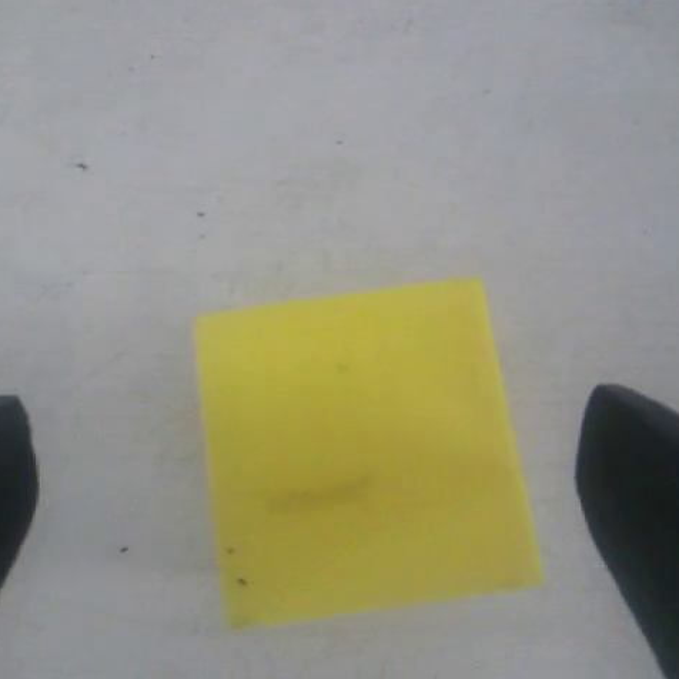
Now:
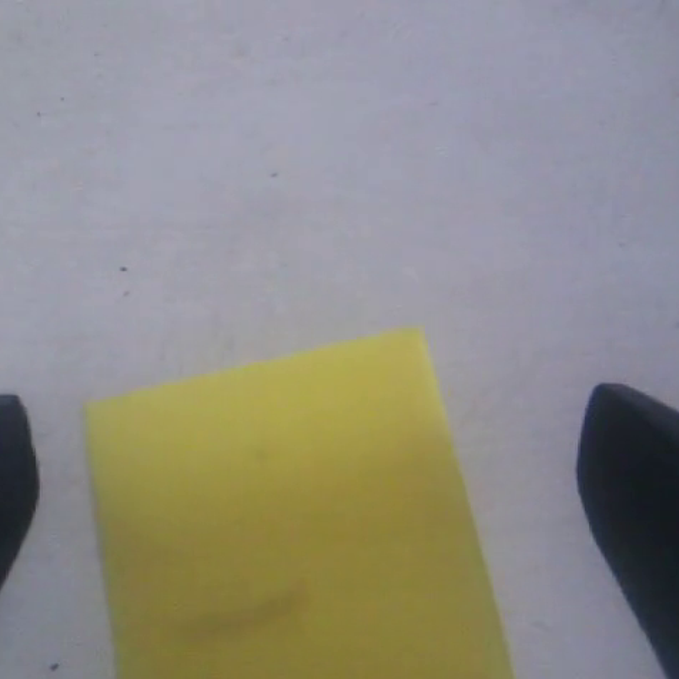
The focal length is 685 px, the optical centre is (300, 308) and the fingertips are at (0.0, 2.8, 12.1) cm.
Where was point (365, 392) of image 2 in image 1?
[430, 327]
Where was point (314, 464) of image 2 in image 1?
[385, 380]
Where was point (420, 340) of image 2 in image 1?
[479, 287]
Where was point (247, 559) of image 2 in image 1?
[326, 450]
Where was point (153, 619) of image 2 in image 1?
[247, 491]
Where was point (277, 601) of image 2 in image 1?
[350, 485]
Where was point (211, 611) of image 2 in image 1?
[296, 488]
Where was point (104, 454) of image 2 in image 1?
[210, 357]
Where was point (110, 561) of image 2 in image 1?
[212, 443]
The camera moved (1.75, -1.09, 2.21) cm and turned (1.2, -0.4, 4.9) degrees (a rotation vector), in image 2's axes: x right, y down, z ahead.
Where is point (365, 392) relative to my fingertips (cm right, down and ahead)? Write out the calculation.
In image 1: (430, 327)
Lens distortion: small
With the camera's turn undone = (430, 327) rotated by (-1.2, 0.4, -4.9) degrees = (437, 330)
Parallax in x = 437 - 365 = 72 px
Pixels from centre = 437 - 300 = 137 px
Depth = (focal length * move right - pixels from centre * move ahead) / parallax = (685 * 1.75 - 137 * 2.21) / 72 = (1198.75 - 302.77) / 72 = 895.98 / 72 = 12.4 cm
Right of the camera = (x - centre x) * depth / focal length = (365 - 300) * 12.4 / 685 = 1.2 cm
Down from the camera = (y - centre y) * depth / focal length = (392 - 308) * 12.4 / 685 = 1.5 cm
Offset = (right, down, depth) - fingertips = (1.2, 1.5, 12.4) - (0.0, 2.8, 12.1) = (1.2, -1.3, 0.3) cm
Is that point where the fingertips would close? maybe
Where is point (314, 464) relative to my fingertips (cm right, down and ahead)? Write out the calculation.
In image 1: (385, 380)
Lens distortion: small
With the camera's turn undone = (385, 380) rotated by (-1.2, 0.4, -4.9) degrees = (397, 387)
Parallax in x = 397 - 314 = 83 px
Pixels from centre = 397 - 300 = 97 px
Depth = (focal length * move right - pixels from centre * move ahead) / parallax = (685 * 1.75 - 97 * 2.21) / 83 = (1198.75 - 214.37) / 83 = 984.38 / 83 = 11.9 cm
Right of the camera = (x - centre x) * depth / focal length = (314 - 300) * 11.9 / 685 = 0.2 cm
Down from the camera = (y - centre y) * depth / focal length = (464 - 308) * 11.9 / 685 = 2.7 cm
Offset = (right, down, depth) - fingertips = (0.2, 2.7, 11.9) - (0.0, 2.8, 12.1) = (0.2, -0.1, -0.2) cm
Is that point where the fingertips would close? yes
